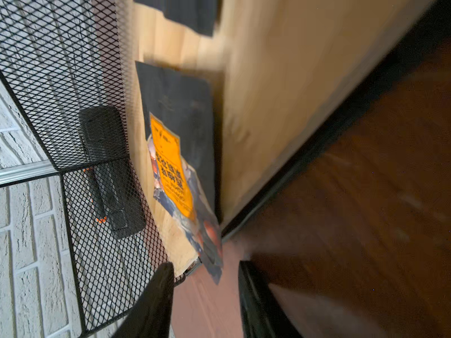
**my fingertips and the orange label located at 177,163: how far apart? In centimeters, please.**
It's 5.5 centimeters.

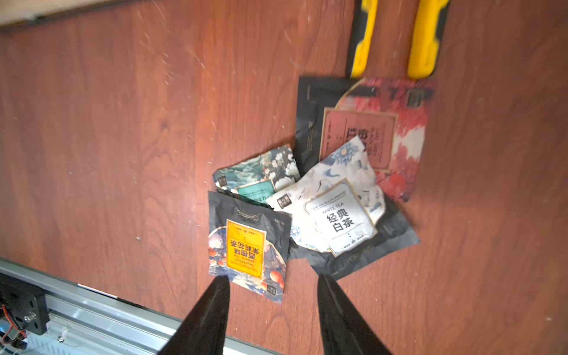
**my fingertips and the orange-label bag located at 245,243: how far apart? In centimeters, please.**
It's 7.9 centimeters.

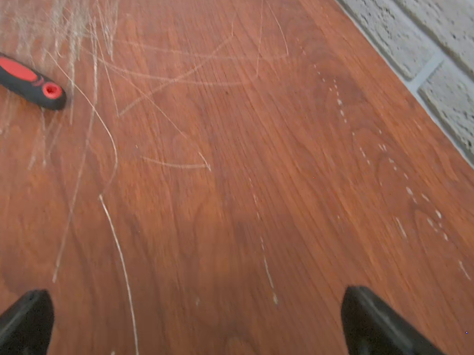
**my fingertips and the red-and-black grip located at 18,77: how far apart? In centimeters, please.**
It's 16.9 centimeters.

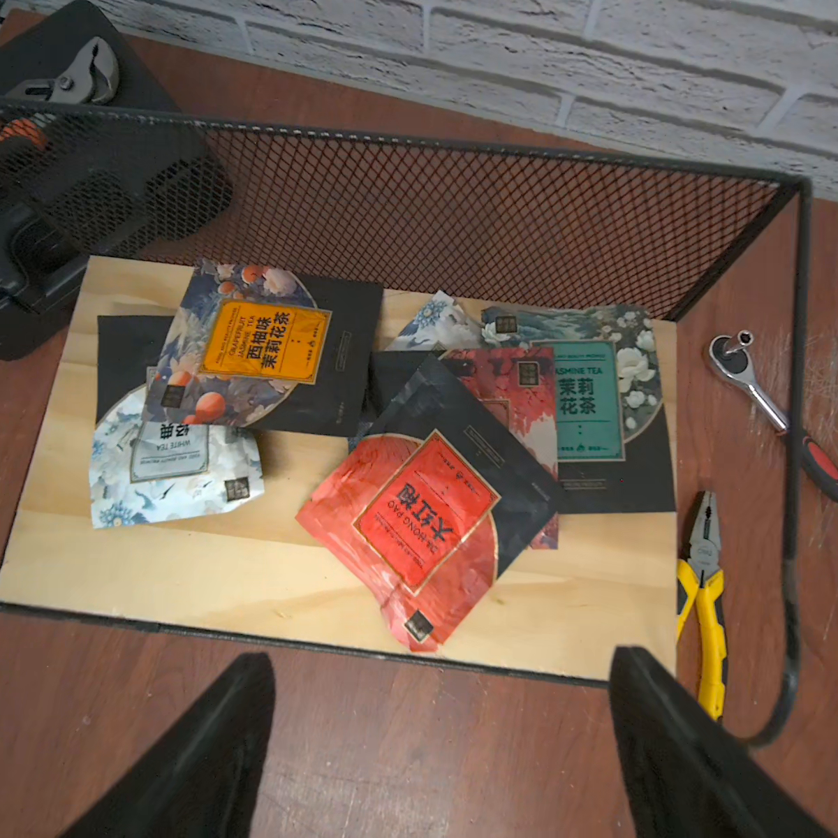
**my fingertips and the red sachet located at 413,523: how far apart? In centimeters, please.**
It's 10.6 centimeters.

